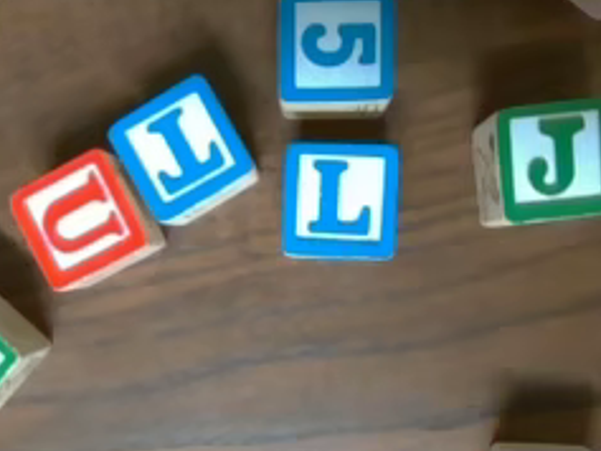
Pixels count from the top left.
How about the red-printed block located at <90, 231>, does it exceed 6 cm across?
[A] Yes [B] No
B
